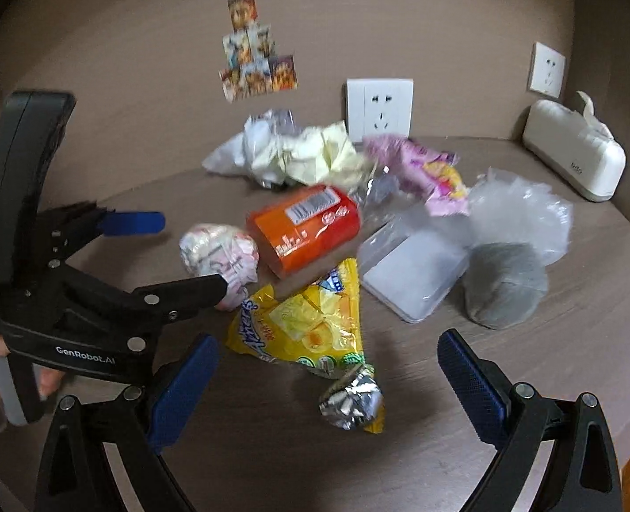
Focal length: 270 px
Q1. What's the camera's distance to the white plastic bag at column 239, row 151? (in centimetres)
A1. 25.4 centimetres.

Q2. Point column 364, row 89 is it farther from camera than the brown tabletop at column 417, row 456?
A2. yes

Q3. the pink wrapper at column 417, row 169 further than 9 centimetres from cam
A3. yes

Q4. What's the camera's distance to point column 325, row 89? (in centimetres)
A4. The camera is 27.3 centimetres from point column 325, row 89.

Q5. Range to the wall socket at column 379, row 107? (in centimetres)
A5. Approximately 28.7 centimetres.

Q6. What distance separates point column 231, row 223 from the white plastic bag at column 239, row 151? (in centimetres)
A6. About 7.9 centimetres.

